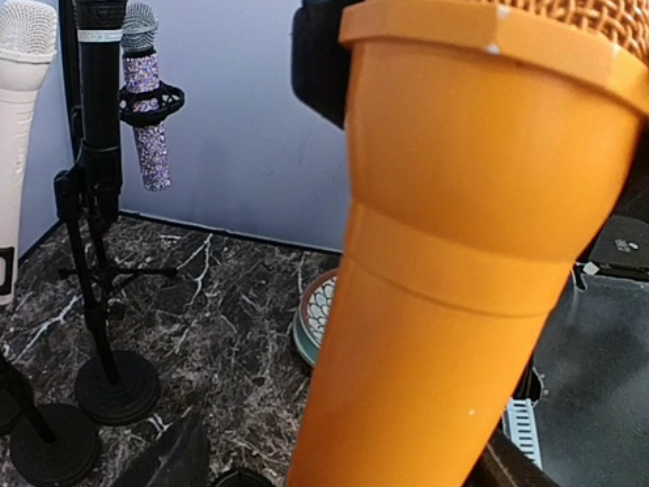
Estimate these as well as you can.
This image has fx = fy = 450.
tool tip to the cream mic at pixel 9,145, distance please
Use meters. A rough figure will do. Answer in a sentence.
The gap from the gripper tips to the cream mic at pixel 9,145 is around 0.27 meters.

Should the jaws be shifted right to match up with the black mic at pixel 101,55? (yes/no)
no

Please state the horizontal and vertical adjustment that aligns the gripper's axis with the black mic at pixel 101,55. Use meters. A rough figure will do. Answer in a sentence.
The in-plane displacement from the gripper axis to the black mic at pixel 101,55 amounts to 0.17 meters left and 0.06 meters up.

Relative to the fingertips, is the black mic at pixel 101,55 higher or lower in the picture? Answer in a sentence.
The black mic at pixel 101,55 is higher in the picture.

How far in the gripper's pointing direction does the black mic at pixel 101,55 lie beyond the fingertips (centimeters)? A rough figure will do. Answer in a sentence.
Ignoring sideways offset, the black mic at pixel 101,55 is ahead of the fingertips along the tool axis by 27 centimeters.

